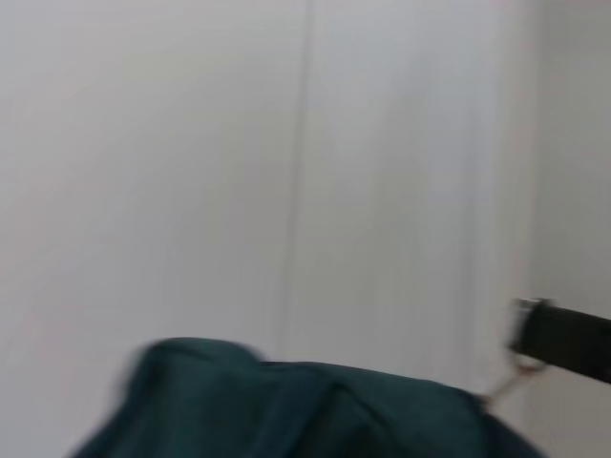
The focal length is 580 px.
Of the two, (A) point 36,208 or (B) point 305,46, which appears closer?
(A) point 36,208

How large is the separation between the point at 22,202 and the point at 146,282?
128 mm

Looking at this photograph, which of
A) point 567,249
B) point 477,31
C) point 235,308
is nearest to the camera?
point 235,308

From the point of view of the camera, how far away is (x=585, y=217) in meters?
1.54

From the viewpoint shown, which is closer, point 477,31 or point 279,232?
point 279,232

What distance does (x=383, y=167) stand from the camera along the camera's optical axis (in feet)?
2.80

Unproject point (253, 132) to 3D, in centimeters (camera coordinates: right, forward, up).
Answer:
(-4.8, 61.4, 10.6)

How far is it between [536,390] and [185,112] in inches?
53.42

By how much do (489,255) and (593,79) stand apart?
68.0cm

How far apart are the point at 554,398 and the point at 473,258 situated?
0.59 metres

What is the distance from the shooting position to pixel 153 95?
50.4 cm

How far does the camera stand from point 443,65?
103.0 centimetres

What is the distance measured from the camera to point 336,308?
0.76 meters

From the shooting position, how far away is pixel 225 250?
0.58 meters

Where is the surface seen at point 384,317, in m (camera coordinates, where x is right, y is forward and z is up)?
(0.127, 0.871, -0.128)

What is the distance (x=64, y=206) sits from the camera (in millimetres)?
439

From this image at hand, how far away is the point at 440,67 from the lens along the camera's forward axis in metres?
1.02

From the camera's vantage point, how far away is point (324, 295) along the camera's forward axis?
28.90 inches

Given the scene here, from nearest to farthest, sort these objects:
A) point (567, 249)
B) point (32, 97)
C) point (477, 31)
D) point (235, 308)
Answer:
point (32, 97), point (235, 308), point (477, 31), point (567, 249)

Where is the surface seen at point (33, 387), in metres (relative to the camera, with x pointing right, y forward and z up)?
(-0.192, 0.424, -0.113)

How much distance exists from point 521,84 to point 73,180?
1.28m

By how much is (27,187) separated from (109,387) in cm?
17.4

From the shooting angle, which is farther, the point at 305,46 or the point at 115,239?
the point at 305,46
